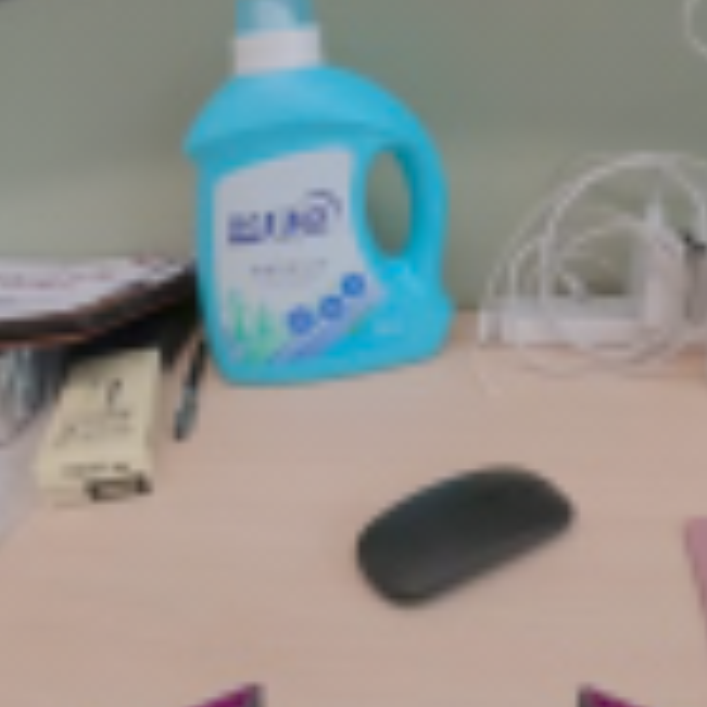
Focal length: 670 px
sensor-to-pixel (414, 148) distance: 43.9 cm
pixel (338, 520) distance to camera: 34.5 cm
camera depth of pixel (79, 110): 55.7 cm
